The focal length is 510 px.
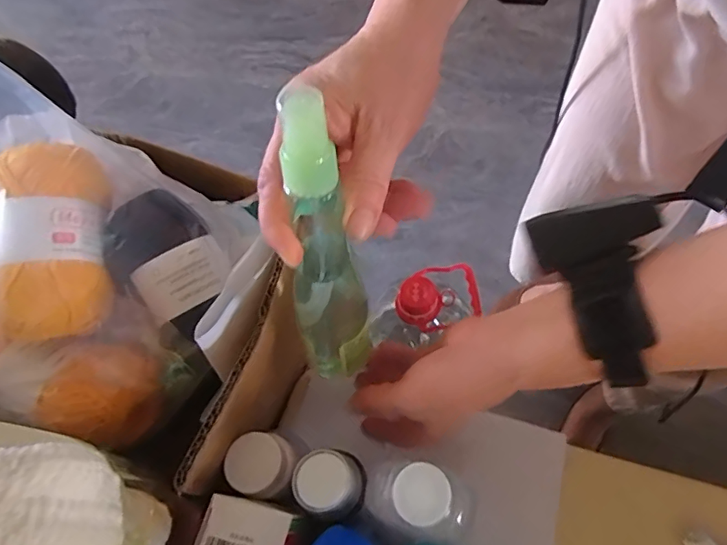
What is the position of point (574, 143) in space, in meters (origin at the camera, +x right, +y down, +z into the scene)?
(0.219, -0.134, 0.507)

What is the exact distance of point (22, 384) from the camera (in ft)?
1.145

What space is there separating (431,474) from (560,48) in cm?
136.9

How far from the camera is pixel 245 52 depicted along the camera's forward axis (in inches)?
58.10

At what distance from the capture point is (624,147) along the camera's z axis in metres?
0.477

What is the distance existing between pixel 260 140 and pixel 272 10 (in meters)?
0.590

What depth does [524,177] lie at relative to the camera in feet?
3.793

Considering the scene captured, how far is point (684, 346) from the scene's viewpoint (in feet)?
0.772

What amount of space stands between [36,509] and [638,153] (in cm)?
51.7

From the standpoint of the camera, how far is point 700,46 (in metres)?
0.387

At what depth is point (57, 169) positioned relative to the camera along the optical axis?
0.338 meters

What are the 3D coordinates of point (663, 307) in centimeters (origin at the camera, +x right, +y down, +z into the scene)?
(14.9, 1.7, 23.8)

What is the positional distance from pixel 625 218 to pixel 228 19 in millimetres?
1681

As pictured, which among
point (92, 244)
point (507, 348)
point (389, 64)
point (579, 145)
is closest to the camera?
point (389, 64)

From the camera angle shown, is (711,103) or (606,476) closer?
(606,476)

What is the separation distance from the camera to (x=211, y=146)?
50.06 inches

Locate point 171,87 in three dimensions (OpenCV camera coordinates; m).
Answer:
(-0.514, -0.503, 1.432)

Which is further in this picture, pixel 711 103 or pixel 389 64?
pixel 711 103

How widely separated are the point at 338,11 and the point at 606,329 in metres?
1.508

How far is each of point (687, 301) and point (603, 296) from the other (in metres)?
0.039

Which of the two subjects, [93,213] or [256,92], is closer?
[93,213]

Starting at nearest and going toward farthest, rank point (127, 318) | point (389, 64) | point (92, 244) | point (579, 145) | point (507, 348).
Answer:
point (389, 64) < point (507, 348) < point (92, 244) < point (127, 318) < point (579, 145)

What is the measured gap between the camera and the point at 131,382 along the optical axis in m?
0.349
